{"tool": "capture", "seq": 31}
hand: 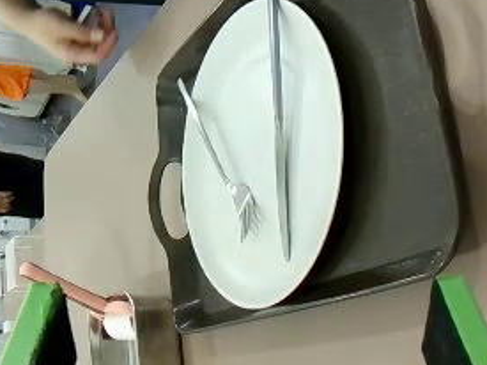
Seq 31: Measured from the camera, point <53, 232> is 48.5in away.
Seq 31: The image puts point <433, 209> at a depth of 14.8in.
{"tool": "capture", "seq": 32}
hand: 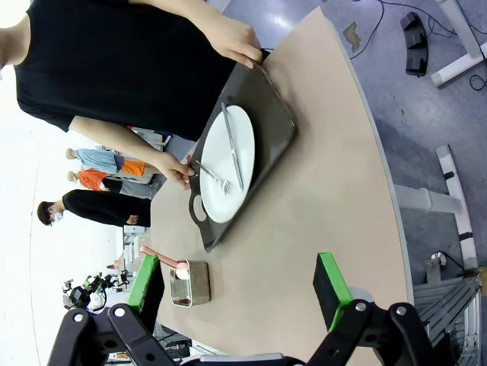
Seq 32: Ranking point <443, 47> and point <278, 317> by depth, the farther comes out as point <443, 47>.
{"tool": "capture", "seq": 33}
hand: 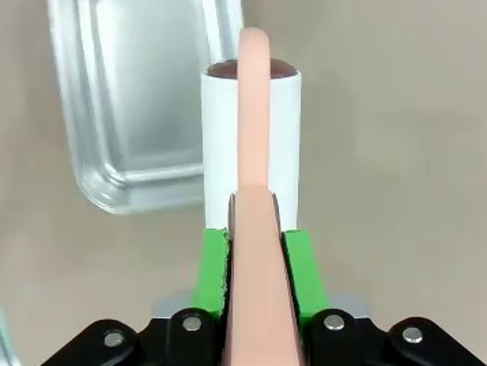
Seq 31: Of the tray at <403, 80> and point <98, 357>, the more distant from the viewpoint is point <98, 357>.
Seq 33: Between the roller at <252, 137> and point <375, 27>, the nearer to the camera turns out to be the roller at <252, 137>.
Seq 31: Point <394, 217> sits 16.0in from the camera.
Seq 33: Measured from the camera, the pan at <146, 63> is 14.8in away.
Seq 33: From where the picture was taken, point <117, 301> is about 16.6in away.
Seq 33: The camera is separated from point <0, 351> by 22.3in.
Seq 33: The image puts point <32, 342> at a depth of 16.6in.
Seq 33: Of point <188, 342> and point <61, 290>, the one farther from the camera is point <61, 290>.
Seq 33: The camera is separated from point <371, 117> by 16.1in.
